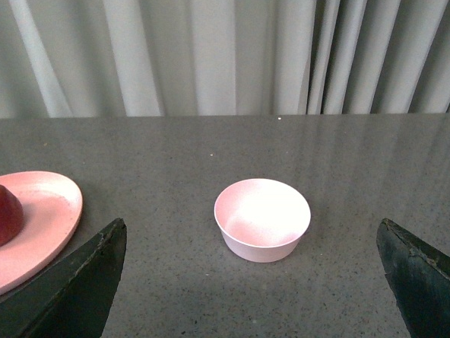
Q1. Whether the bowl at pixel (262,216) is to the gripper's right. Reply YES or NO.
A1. YES.

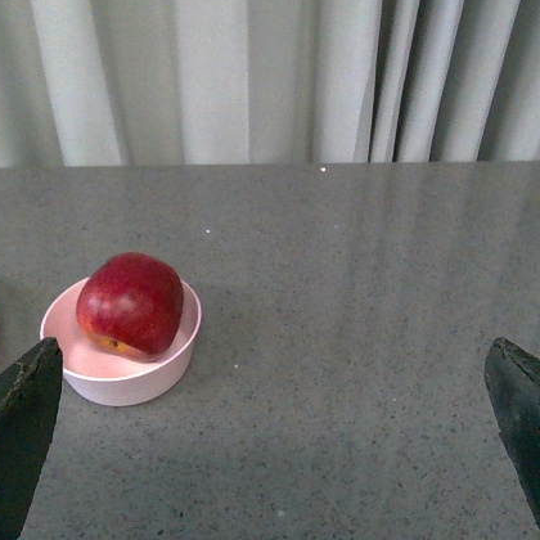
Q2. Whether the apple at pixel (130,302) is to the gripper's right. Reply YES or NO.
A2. NO.

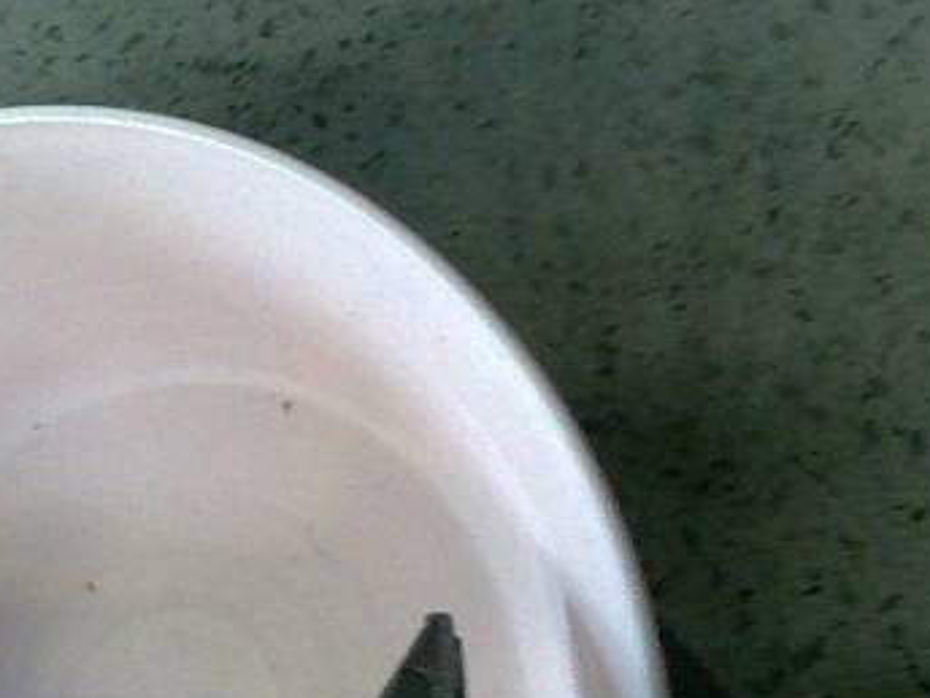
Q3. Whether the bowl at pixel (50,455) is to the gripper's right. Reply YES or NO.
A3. NO.

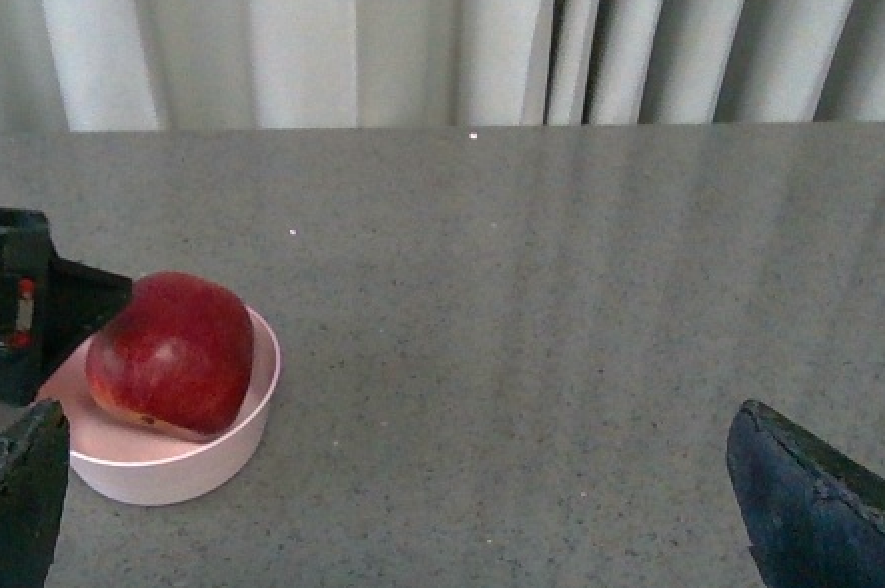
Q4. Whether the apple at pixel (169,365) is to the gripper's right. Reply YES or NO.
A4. NO.

